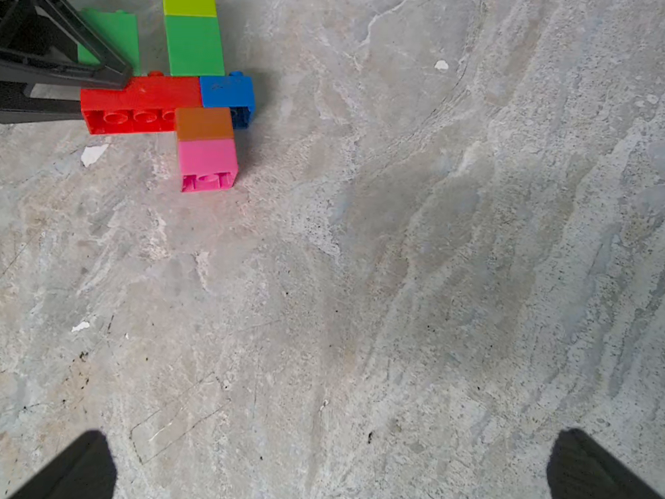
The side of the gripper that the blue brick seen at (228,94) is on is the left.
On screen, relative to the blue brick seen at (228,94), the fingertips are lower.
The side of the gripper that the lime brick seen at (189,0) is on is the left.
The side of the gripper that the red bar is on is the left.
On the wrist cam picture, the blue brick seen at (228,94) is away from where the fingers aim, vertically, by 22 mm up.
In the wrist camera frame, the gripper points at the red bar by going up.
